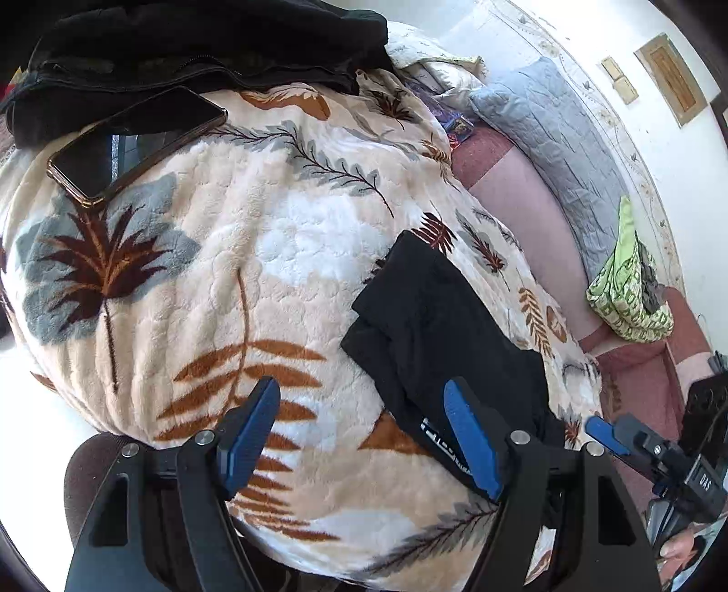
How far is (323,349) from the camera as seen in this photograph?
0.561ft

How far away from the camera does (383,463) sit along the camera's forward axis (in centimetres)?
16.3

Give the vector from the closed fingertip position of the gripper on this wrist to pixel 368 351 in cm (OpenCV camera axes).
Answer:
(0.4, -0.6, 4.4)

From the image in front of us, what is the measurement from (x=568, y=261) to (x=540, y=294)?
17.5cm

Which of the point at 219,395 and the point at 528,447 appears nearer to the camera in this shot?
the point at 528,447

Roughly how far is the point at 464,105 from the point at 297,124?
523mm

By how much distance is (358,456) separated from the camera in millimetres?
157

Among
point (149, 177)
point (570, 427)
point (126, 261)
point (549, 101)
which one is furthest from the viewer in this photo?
point (549, 101)

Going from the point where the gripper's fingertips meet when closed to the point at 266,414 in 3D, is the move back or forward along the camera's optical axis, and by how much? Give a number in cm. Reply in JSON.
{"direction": "back", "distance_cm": 3.9}

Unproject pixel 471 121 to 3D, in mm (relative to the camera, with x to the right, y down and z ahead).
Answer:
(275, -463, 557)

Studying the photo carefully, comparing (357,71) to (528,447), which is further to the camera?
(357,71)

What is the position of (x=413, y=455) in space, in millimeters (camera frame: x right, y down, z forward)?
(36, 107, 177)

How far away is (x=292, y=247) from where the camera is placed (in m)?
0.185

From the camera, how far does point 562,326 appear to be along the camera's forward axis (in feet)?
2.048

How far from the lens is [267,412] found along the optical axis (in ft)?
0.304

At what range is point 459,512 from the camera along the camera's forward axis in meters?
0.177

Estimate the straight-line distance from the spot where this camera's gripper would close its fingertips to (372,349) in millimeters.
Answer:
46

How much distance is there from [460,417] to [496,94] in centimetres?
72.1

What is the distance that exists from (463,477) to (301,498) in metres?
0.130

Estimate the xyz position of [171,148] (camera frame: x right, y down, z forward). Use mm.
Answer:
(-145, -119, 150)

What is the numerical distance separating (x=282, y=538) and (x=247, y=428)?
3.75 inches

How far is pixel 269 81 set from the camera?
0.832 feet

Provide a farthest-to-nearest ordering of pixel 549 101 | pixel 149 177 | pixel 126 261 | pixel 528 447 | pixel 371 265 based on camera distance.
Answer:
pixel 549 101, pixel 371 265, pixel 149 177, pixel 126 261, pixel 528 447

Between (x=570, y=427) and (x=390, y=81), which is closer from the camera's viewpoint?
(x=570, y=427)

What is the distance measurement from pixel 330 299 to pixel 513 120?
0.666 metres

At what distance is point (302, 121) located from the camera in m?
0.249

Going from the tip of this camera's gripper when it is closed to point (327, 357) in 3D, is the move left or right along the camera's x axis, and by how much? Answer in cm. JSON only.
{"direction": "left", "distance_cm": 2.1}
